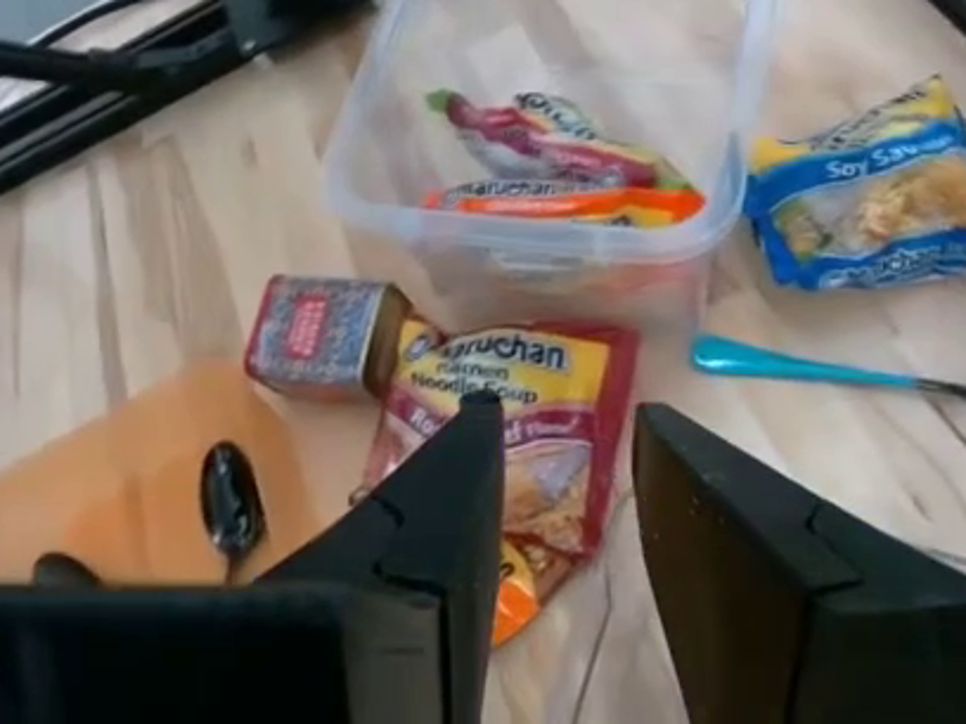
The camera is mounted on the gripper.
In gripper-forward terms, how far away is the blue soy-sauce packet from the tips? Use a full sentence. The along-axis distance from the fingertips to the blue soy-sauce packet works out to 0.29 m.
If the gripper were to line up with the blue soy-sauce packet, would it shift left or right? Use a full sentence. To center on the blue soy-sauce packet, the arm must translate right.
